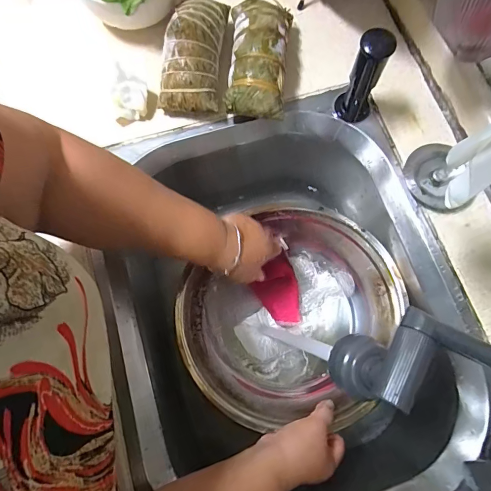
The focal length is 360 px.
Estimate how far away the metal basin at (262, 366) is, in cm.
51.5
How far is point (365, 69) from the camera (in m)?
0.42
